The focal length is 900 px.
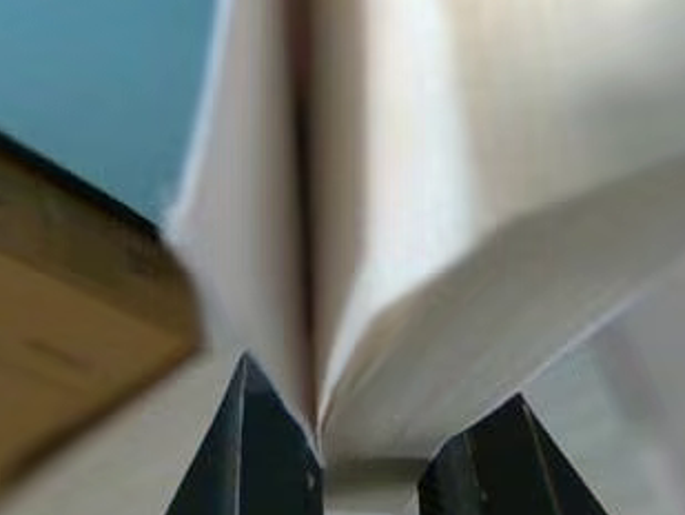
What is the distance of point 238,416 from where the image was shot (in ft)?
0.260

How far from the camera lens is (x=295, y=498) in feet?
0.239

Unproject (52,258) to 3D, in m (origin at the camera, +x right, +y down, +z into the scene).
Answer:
(-0.301, 0.001, 0.914)

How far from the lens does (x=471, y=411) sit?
0.075 metres

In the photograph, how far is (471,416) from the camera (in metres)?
0.076

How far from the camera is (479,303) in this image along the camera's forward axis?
0.190 feet

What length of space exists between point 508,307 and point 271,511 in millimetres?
27

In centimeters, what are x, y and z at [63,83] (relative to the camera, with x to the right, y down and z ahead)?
(-28.6, -17.8, 89.8)

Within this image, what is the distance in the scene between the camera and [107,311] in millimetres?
949

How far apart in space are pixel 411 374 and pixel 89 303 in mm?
908

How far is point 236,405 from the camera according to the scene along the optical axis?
0.266ft

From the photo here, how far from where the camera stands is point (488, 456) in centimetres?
7.8

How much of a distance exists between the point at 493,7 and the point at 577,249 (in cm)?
1.6

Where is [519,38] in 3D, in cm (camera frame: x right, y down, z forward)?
(1.1, -1.3, 5.4)

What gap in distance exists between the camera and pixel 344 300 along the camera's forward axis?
0.061m
